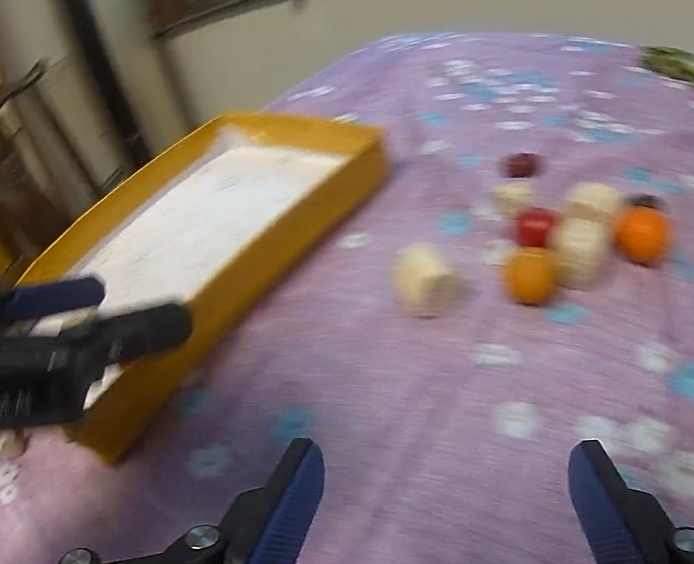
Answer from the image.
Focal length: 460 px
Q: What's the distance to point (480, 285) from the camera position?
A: Roughly 25.6 cm
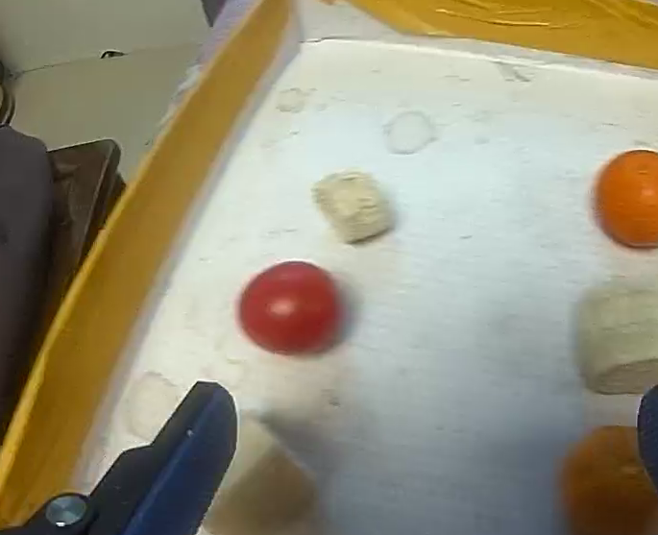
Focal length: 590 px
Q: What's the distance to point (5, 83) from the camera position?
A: Roughly 177.5 cm
